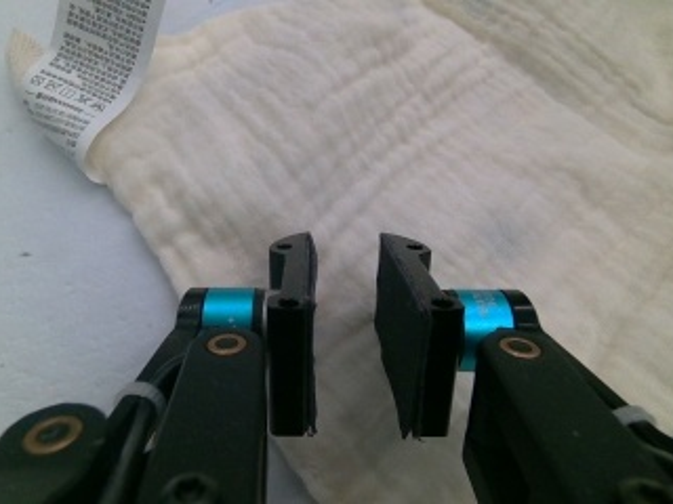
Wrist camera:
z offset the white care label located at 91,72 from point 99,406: 4 centimetres.
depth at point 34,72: 13 centimetres.
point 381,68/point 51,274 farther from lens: Point 381,68.
